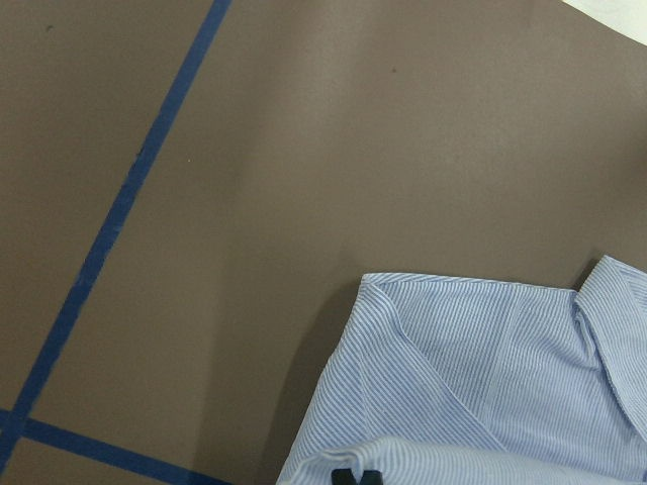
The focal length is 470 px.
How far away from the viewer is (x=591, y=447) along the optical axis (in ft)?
1.024

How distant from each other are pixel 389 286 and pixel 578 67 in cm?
22.4

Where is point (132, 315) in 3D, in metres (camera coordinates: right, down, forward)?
(-0.107, 0.040, 0.264)

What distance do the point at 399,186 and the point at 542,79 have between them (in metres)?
0.141

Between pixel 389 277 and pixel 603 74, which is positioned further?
pixel 603 74

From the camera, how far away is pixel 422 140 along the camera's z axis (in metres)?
0.315

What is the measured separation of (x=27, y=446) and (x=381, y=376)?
7.60 inches

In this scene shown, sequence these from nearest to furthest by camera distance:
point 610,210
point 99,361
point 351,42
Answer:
1. point 99,361
2. point 351,42
3. point 610,210

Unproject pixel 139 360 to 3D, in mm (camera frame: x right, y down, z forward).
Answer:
(-103, 64, 262)

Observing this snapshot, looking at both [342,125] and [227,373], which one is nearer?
[227,373]

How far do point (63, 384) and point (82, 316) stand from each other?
37 mm

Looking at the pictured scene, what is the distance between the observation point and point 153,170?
0.902ft

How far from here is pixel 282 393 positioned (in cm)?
27.7

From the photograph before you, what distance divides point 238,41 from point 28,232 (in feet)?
0.546

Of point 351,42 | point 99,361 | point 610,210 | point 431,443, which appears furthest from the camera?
point 610,210

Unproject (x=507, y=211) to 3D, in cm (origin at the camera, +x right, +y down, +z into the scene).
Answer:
(12.6, -2.3, 32.2)

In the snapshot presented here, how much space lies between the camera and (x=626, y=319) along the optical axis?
0.328m

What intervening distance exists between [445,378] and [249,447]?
127 mm

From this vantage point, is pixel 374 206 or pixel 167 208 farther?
pixel 374 206

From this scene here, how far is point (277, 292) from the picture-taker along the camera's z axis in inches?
11.13

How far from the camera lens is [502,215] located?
0.321 m

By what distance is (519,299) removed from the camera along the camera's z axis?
312 millimetres

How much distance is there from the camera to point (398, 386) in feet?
0.906
